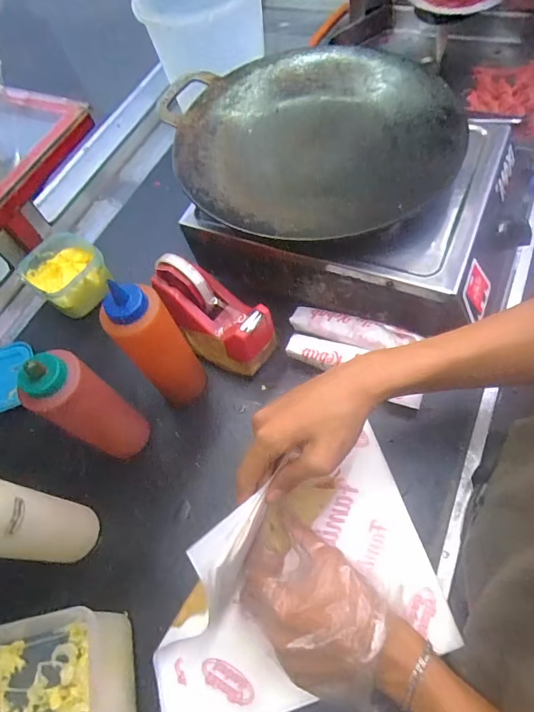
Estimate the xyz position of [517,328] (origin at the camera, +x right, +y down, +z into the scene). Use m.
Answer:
(0.213, -0.024, 0.365)

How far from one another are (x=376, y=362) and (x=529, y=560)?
0.579 ft

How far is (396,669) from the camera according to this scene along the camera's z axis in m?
0.339

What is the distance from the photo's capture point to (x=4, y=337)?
642 mm

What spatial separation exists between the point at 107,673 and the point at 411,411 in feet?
1.306

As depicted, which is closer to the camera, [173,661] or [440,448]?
[173,661]

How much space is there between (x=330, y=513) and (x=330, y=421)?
0.474 ft

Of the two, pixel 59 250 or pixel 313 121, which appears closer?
pixel 313 121

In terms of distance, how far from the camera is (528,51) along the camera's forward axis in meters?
0.696

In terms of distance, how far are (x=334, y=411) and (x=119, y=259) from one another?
0.531 meters

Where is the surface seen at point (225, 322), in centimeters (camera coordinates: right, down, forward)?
(-4.9, -4.0, 51.0)

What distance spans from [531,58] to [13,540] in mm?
961

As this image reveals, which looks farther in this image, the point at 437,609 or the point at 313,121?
the point at 313,121

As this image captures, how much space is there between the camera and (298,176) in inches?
19.14

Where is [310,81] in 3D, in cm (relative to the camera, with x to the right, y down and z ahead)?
(5.8, -36.6, 57.1)

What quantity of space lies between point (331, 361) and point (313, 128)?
27.8cm

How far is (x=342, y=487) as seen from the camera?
46.1 centimetres

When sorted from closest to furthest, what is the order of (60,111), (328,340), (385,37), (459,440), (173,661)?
1. (60,111)
2. (173,661)
3. (459,440)
4. (328,340)
5. (385,37)

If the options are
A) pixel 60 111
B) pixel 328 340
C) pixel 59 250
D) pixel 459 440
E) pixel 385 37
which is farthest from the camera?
pixel 385 37

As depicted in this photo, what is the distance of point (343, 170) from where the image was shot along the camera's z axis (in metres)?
0.486

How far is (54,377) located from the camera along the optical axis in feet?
1.218

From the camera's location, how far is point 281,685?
39.1cm

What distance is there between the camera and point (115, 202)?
0.733 metres
